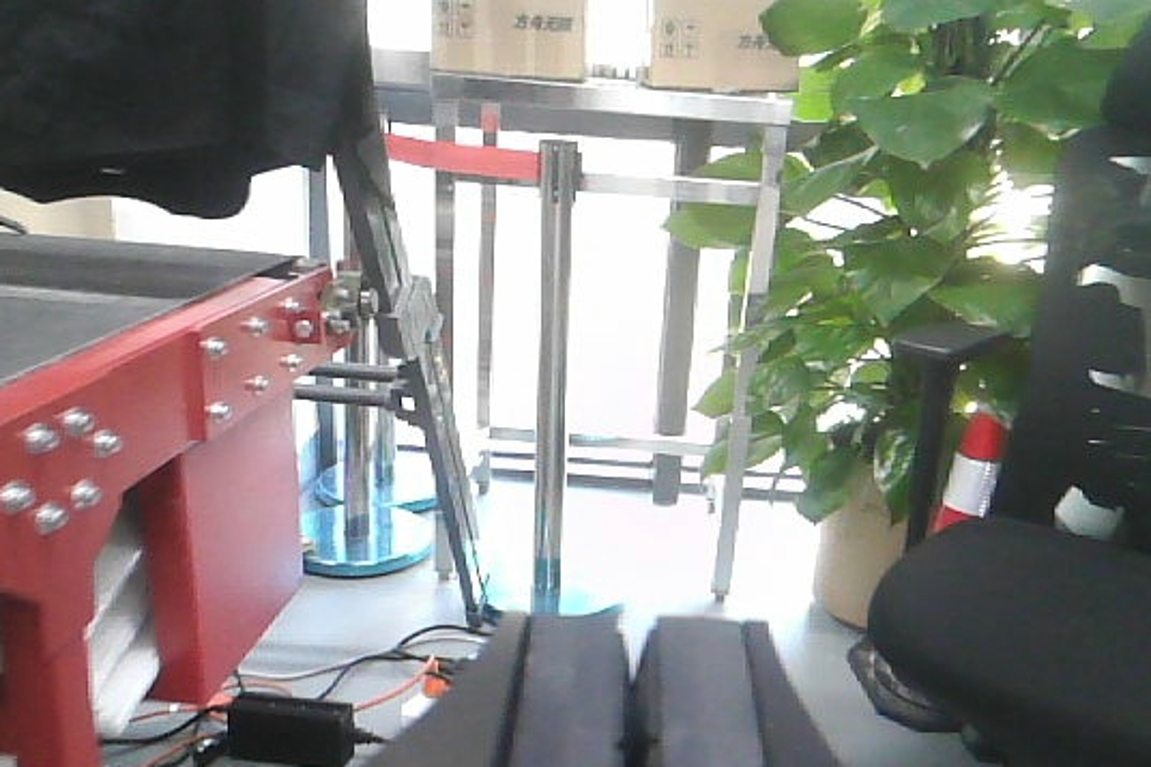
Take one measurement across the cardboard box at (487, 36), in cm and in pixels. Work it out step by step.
Real size ≈ 24.6 cm
Edge pixels: (434, 36), (585, 36)
Size in pixels = 585 - 434 = 151 px
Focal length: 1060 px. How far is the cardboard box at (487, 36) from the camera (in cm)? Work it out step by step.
Distance = focal length * real size / size in pixels = 1060 * 24.6 / 151 = 172.7 cm
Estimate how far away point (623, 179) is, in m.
1.800
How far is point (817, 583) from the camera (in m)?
2.086
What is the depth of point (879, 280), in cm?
159.5
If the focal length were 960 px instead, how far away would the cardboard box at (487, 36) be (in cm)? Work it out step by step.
Distance = focal length * real size / size in pixels = 960 * 24.6 / 151 = 156.4 cm
